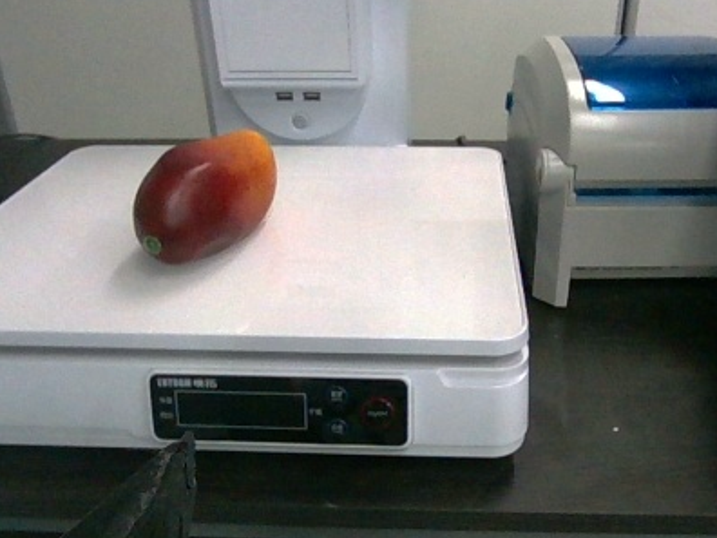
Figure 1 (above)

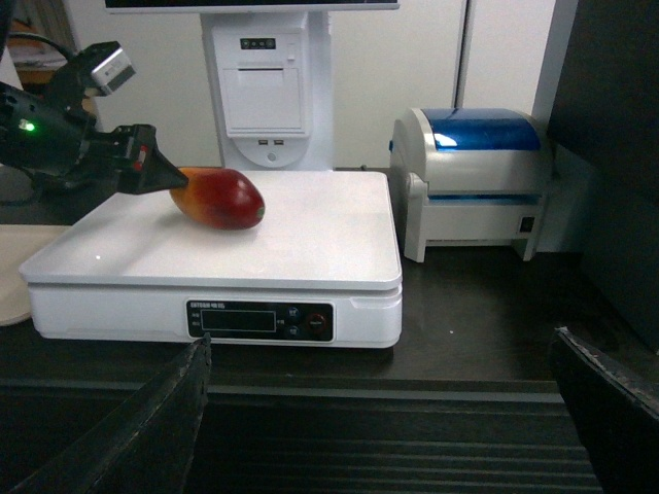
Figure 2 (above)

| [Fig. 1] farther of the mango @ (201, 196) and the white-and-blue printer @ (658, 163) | The white-and-blue printer |
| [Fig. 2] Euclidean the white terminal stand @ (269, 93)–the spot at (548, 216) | 16 inches |
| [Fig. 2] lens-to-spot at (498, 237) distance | 21 inches |
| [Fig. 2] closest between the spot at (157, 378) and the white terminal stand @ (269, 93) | The spot at (157, 378) |
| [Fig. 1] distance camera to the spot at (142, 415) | 15 inches |
